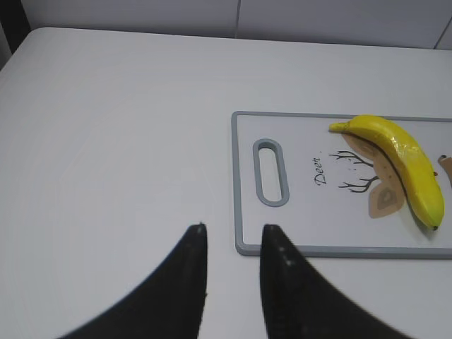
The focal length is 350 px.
I need to line up with the board at [244, 212]. How far sideways? Give it in cm. Positive means left.
=> -1.6
remaining end effector advance to the board at [244, 212]? Give it in cm.
=> 26.0
